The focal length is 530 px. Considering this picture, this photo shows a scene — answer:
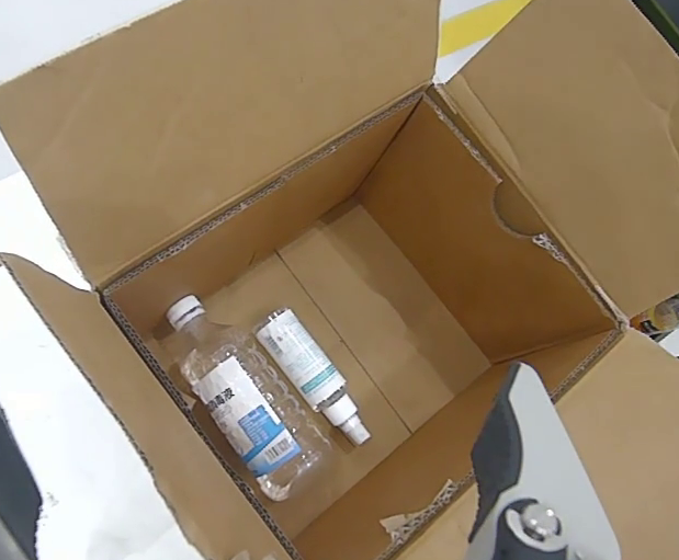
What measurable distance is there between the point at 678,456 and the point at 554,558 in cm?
32.8

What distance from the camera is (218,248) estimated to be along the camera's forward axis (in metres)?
0.388

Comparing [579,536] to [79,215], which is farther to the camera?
[79,215]

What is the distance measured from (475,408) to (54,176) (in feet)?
1.193

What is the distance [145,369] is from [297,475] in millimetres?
169

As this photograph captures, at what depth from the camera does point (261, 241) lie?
45.7 cm

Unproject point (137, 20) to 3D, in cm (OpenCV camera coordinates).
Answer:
(-9.6, -12.6, 25.1)

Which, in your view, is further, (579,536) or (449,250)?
(449,250)

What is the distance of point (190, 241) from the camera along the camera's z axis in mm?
333

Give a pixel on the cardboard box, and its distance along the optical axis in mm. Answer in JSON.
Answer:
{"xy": [472, 241], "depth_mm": 486}

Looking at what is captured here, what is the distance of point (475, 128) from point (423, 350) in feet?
0.691

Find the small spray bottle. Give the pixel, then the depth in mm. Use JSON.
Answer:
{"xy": [312, 375], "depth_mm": 455}

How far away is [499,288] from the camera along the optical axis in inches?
19.25

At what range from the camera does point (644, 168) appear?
0.397m

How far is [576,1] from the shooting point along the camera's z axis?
39.0cm

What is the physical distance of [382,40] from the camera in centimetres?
37.7

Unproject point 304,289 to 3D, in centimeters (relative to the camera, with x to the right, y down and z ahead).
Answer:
(-3.4, 1.0, 51.7)

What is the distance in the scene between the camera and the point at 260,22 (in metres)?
0.303

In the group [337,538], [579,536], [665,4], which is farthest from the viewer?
[665,4]

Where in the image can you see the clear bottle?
[245, 416]
